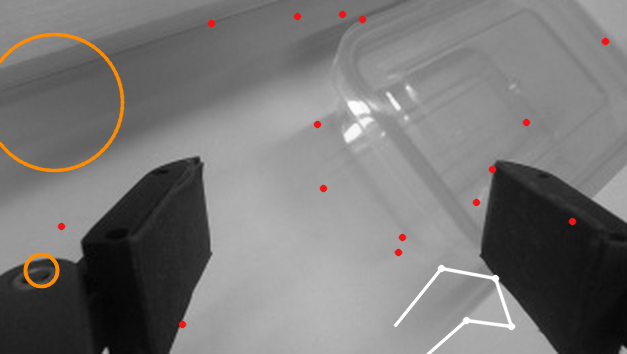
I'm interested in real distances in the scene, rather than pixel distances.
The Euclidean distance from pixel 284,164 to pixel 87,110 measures 8 centimetres.
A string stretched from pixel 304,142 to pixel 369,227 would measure 5 centimetres.
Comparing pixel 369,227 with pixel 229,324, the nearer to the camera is pixel 229,324.
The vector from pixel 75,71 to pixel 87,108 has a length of 2 centimetres.
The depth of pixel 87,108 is 18 centimetres.
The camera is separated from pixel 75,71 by 19 centimetres.
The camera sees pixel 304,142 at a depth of 21 centimetres.
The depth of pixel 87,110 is 18 centimetres.
